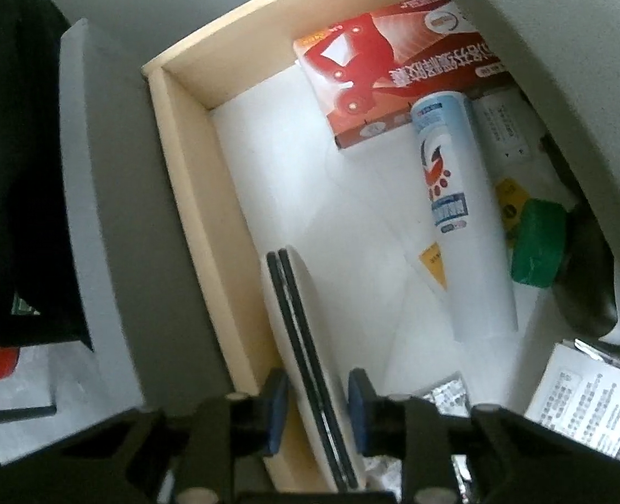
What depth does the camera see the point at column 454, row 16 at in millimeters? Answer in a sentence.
The point at column 454, row 16 sits about 213 millimeters away.
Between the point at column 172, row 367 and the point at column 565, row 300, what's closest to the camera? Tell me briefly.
Should be the point at column 172, row 367.
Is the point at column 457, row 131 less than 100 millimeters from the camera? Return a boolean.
false
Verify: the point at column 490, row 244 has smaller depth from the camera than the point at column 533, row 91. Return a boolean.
false
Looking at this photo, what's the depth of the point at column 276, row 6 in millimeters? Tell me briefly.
Estimated at 204 millimeters.
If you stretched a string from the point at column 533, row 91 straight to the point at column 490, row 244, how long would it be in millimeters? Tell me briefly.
roughly 98 millimeters
